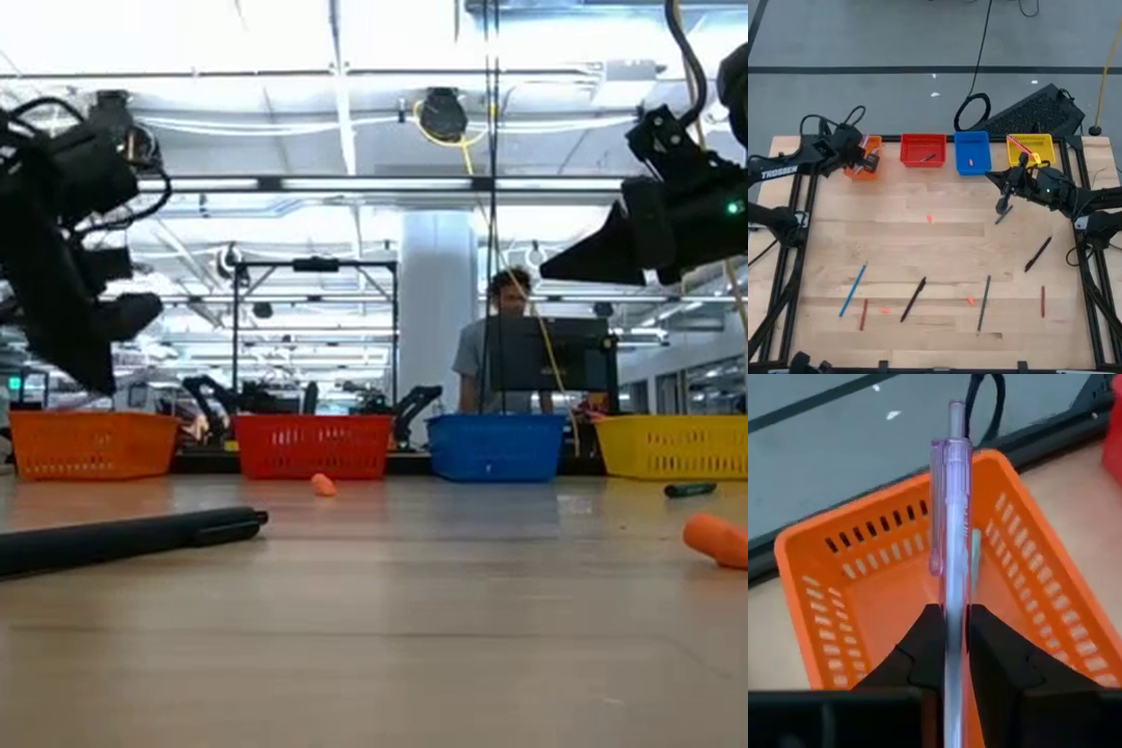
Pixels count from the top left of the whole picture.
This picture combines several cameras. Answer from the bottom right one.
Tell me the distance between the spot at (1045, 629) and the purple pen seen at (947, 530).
3.5 inches
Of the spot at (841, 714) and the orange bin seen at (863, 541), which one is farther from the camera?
the orange bin seen at (863, 541)
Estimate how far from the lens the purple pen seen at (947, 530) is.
4.2 inches
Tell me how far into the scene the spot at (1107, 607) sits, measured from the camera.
7.2 inches
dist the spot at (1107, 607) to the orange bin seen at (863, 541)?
5.3 inches
